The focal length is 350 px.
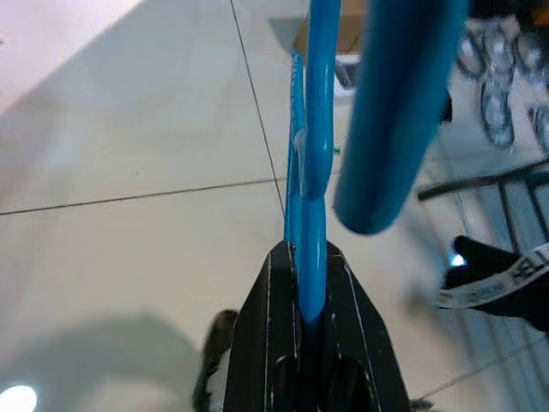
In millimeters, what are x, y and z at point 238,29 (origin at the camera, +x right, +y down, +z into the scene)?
(-101, -454, 915)

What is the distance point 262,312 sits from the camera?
71 millimetres

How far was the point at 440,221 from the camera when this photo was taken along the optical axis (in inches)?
39.55

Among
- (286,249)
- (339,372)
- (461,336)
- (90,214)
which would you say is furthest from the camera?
(461,336)

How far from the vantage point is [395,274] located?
87.6cm

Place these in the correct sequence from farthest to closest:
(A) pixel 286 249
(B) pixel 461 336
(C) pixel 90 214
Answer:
(B) pixel 461 336
(C) pixel 90 214
(A) pixel 286 249

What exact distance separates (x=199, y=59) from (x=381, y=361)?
89.2cm

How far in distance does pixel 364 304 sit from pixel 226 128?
0.791m

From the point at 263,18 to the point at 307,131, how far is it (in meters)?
1.014

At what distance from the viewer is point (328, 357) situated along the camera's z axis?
6.7 centimetres

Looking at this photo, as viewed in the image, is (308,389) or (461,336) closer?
(308,389)

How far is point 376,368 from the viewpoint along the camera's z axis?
0.208 feet

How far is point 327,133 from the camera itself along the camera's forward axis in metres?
0.075

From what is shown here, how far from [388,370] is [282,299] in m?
0.024

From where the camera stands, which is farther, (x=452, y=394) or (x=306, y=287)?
(x=452, y=394)

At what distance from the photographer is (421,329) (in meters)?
0.858

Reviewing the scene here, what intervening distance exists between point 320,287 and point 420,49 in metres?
0.054

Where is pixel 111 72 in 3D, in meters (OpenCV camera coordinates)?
(-0.367, -0.290, 0.774)

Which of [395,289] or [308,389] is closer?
[308,389]

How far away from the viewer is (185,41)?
2.768 ft

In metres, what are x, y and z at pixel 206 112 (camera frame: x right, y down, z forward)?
(-0.166, -0.212, 0.819)

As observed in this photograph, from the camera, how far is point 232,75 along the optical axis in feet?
2.858
